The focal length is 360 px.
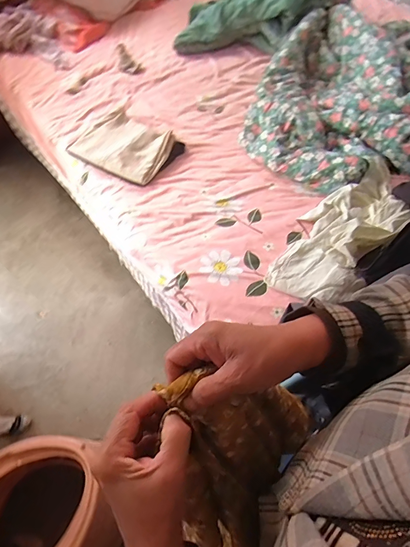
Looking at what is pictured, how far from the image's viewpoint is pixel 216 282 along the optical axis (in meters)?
1.05

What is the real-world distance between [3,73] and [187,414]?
2016 mm

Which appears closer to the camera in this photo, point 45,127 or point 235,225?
point 235,225

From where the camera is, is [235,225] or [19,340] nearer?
[235,225]

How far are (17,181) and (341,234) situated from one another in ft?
5.90

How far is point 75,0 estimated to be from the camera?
181.5 centimetres

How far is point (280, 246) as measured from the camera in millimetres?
1154

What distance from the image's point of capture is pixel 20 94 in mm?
1615

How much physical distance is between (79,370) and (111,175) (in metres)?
0.76

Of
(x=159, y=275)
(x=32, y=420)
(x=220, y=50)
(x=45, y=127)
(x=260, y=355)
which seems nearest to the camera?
(x=260, y=355)

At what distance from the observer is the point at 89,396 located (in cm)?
138.6

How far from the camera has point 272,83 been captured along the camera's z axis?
57.26 inches

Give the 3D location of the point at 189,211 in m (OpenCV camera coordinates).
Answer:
(-0.052, -0.210, 1.234)

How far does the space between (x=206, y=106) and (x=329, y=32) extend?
581 mm

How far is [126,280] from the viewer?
5.609ft

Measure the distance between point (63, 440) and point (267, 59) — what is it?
1692 mm

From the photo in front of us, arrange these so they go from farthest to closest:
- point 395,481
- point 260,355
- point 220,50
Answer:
point 220,50, point 260,355, point 395,481

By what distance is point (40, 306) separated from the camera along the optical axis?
1.64m

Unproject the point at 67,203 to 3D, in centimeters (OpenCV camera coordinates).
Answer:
(-72.8, -37.1, 193.7)

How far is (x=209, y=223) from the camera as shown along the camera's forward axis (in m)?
1.21

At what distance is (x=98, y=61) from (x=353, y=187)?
1.24 metres

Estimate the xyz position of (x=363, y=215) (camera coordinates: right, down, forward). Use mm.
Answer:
(525, -193, 1211)
